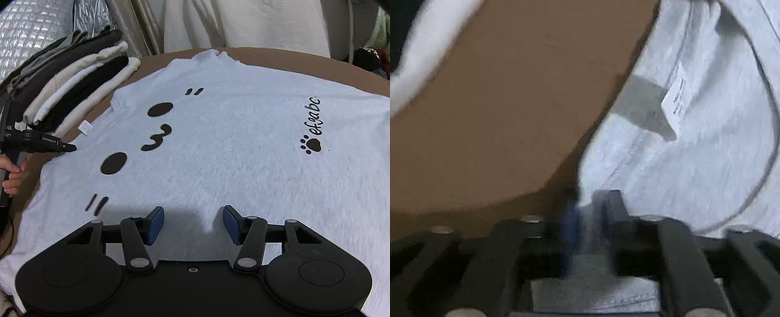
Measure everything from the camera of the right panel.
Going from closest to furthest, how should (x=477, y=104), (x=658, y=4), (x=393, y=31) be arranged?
1. (x=393, y=31)
2. (x=477, y=104)
3. (x=658, y=4)

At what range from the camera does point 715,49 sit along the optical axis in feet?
0.63

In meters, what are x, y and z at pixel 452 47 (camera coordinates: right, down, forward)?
(-0.066, -0.054, 0.190)

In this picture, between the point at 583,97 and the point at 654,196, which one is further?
the point at 583,97

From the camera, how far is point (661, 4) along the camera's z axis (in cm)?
20.5

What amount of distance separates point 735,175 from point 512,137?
0.310 ft

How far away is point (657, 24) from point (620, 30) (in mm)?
20

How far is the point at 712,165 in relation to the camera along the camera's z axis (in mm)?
163

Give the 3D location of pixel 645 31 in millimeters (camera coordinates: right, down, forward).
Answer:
(31, -65, 201)

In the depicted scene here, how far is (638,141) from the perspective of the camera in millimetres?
161

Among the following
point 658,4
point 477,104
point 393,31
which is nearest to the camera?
point 393,31

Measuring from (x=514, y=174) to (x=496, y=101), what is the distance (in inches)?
1.43

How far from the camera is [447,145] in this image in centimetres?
16.5

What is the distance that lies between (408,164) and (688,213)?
0.11 meters

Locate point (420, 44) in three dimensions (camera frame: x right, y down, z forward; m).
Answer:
(-0.075, -0.051, 0.170)

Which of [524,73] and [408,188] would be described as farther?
[524,73]

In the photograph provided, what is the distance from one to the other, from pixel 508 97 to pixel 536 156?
0.03 metres

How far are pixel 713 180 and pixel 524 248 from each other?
0.307ft

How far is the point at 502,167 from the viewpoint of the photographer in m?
0.16

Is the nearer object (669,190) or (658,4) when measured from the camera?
(669,190)

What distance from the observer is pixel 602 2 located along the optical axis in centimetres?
20.9

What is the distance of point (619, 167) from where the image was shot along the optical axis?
0.15 m

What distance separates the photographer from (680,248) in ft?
0.29
